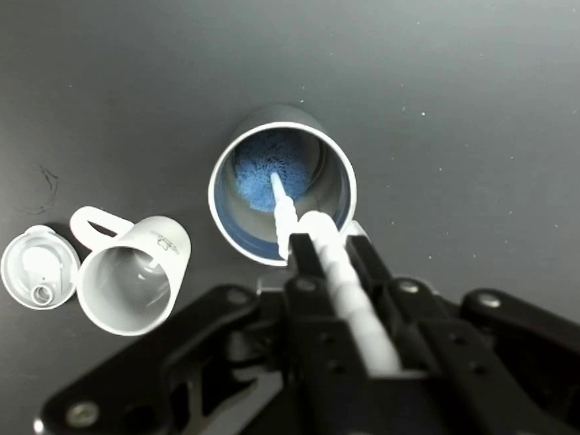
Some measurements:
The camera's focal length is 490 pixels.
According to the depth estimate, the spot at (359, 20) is forty-seven centimetres from the camera.
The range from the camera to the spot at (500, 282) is fifty-five centimetres.
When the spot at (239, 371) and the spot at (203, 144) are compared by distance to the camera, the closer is the spot at (239, 371).
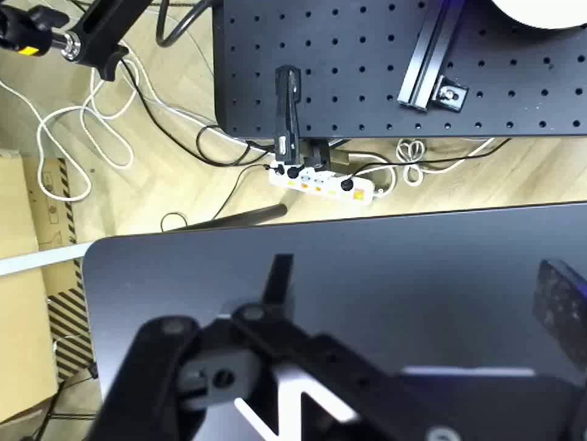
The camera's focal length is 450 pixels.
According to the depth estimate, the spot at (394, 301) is fifty-five centimetres from the camera.
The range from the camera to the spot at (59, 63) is one hundred sixty-two centimetres.
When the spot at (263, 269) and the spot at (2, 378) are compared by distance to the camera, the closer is the spot at (263, 269).
